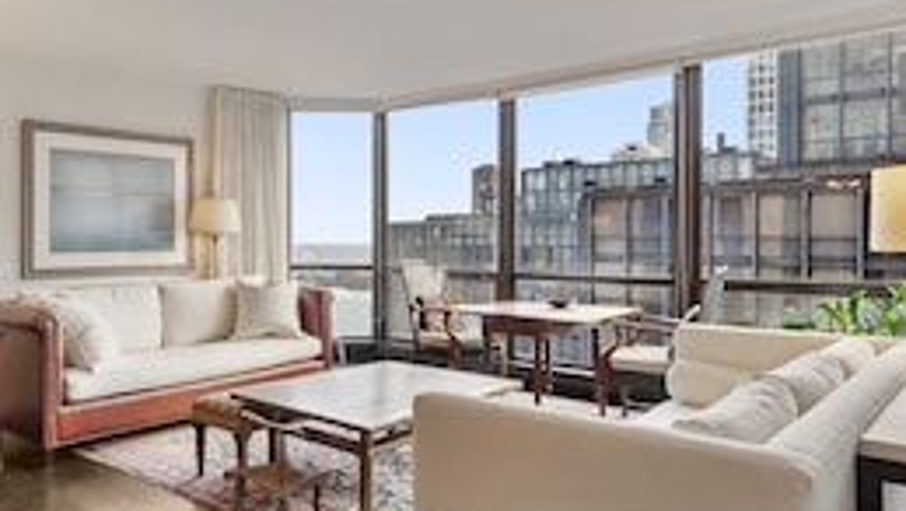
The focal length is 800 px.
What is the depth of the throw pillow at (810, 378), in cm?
224.2
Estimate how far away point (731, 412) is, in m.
1.828
